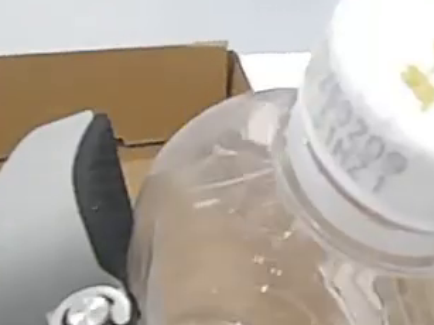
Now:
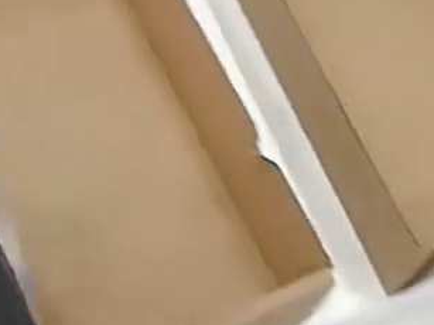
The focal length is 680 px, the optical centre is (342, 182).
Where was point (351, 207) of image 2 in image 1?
out of view
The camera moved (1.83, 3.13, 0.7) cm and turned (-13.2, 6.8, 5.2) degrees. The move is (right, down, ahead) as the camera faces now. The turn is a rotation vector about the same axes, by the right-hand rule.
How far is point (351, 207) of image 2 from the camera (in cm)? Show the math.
In image 1: out of view, so can't triangulate
Depth by eye ≈ 38.8 cm
